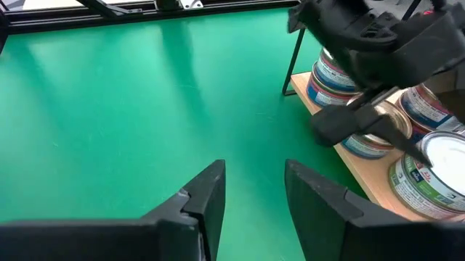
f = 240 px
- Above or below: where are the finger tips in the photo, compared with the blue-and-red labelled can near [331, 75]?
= below
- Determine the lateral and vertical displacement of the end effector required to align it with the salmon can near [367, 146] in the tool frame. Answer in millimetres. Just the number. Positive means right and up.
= [164, -72]
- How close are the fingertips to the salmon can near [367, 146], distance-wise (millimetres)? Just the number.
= 256
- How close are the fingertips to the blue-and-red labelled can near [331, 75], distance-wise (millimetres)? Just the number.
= 279
